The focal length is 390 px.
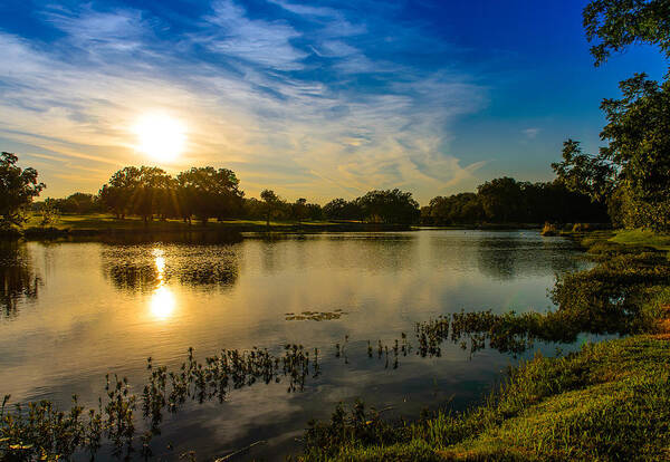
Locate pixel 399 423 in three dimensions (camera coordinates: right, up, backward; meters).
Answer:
(1.77, -5.32, -10.81)

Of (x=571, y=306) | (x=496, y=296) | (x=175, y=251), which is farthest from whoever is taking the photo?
(x=175, y=251)

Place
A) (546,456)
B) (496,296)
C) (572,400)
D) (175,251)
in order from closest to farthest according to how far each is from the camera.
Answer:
1. (546,456)
2. (572,400)
3. (496,296)
4. (175,251)

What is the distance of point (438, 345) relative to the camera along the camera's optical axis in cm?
1789

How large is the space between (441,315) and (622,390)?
1413cm

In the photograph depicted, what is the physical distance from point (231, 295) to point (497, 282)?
75.9ft

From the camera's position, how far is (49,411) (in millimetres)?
10797

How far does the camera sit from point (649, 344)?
1364 centimetres

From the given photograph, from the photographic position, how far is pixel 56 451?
31.7ft

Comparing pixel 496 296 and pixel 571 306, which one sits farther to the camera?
pixel 496 296

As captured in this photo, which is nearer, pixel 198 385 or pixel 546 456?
pixel 546 456

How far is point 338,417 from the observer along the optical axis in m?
10.8

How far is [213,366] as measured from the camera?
15.2 metres

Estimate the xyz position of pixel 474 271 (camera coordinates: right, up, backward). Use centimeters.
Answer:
(1503, -441, -4234)

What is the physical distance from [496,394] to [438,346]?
526 cm

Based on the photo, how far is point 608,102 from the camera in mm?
24109

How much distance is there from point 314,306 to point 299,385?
42.5 feet

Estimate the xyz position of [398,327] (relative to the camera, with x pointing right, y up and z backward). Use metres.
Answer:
(3.41, -5.22, -21.17)

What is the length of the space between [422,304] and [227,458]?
1940cm

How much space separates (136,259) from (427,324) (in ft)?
146

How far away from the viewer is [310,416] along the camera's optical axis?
451 inches

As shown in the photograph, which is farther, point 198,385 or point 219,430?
point 198,385

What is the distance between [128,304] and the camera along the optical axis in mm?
27375
